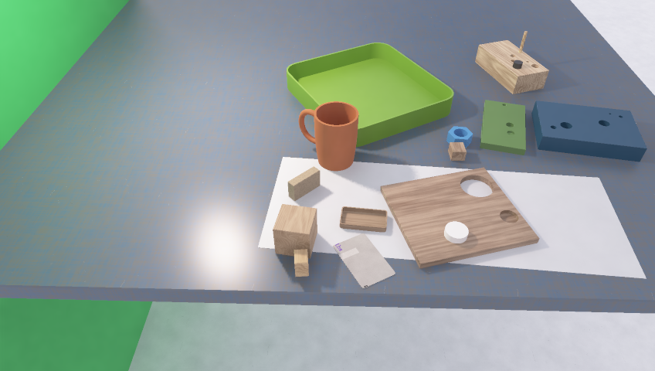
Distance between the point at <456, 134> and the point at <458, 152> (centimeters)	7.2
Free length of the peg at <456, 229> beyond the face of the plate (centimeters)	1.1
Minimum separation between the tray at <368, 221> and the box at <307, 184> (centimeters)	6.8
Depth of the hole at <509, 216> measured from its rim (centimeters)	0.7
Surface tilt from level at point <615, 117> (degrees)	1
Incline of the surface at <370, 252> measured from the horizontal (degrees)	0
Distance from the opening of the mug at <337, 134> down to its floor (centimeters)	9.4
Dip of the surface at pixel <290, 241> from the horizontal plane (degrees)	90
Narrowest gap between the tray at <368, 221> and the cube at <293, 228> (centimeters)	3.6
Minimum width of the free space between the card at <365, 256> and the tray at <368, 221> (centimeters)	0.7
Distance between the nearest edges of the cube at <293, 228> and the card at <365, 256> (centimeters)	2.8
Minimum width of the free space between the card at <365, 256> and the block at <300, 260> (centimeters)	4.4
